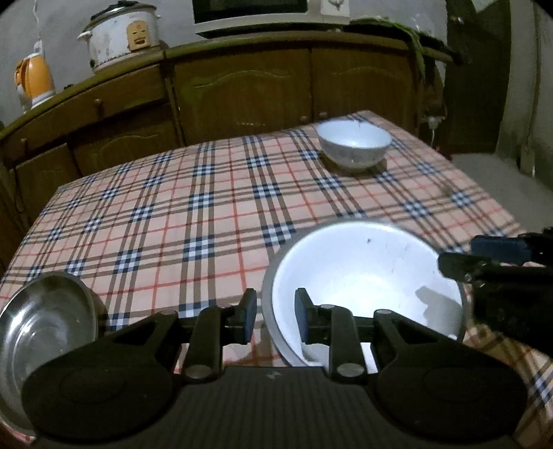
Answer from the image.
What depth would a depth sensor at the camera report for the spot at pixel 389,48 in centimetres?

55.9

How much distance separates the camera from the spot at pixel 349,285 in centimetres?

22.0

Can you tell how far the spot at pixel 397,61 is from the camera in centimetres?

58.7

